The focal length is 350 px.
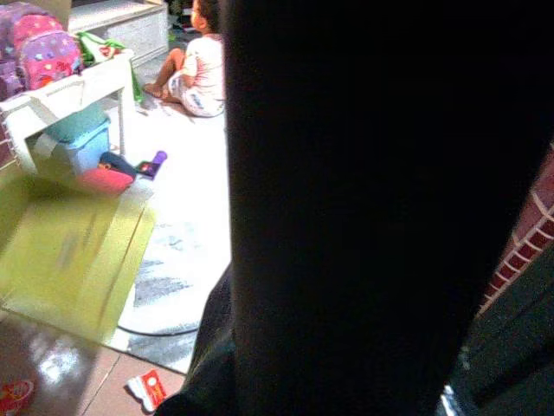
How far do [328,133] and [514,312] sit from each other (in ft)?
1.676

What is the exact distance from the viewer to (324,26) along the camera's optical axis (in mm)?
52

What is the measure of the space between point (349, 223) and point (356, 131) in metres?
0.015

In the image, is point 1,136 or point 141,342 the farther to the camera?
point 141,342

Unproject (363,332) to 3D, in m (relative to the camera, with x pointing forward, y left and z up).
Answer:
(0.062, -0.015, -0.023)

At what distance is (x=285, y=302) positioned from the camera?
0.209 feet

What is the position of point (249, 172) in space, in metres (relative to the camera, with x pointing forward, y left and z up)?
(0.061, 0.005, 0.005)

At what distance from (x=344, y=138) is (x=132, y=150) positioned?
1304 millimetres

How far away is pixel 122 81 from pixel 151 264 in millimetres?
560

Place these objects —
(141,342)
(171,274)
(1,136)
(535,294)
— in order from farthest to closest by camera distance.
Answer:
1. (171,274)
2. (141,342)
3. (1,136)
4. (535,294)

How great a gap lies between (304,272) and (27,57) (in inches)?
37.33

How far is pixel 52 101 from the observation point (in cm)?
83.4

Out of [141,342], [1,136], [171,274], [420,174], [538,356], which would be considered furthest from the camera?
[171,274]

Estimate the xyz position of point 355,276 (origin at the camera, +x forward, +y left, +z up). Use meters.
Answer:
(0.060, -0.013, -0.013)

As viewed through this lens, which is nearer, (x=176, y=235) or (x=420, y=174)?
(x=420, y=174)

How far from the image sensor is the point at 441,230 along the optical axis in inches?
2.26

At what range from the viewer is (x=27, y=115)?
78.2 centimetres

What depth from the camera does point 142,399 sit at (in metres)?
0.727

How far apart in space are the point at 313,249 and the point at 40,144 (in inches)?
46.85

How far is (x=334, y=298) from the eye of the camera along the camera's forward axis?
61 mm

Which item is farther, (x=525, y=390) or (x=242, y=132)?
(x=525, y=390)

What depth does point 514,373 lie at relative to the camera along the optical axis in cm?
50.8

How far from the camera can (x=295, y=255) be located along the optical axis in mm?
61
